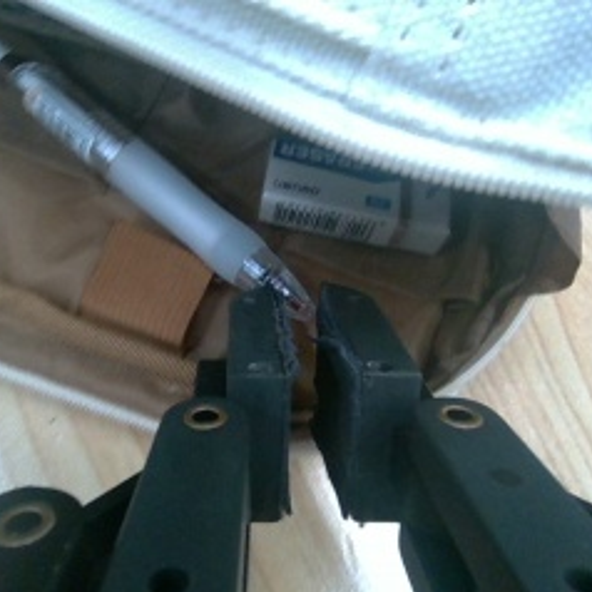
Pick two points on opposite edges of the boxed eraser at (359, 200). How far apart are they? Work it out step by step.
Physical span ≈ 4.3 cm
Edges: (265, 175), (448, 225)
Apparent span = √((448 - 265)² + (225 - 175)²) = 190 px
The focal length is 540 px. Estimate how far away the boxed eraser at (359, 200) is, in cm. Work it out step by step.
Depth = focal length · physical span / apparent span = 540 · 4.3 / 190 = 12.2 cm
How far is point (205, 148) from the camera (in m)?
0.141
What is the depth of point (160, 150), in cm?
14.2
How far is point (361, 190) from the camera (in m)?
0.125
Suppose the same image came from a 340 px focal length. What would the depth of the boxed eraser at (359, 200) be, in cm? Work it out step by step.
Depth = focal length · physical span / apparent span = 340 · 4.3 / 190 = 7.7 cm
